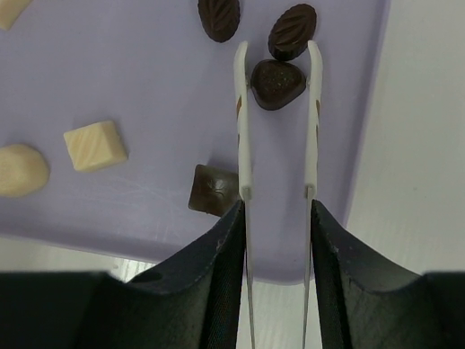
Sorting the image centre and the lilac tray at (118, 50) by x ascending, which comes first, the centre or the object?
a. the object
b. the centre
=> a.
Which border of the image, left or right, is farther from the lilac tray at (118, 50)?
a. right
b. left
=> a.
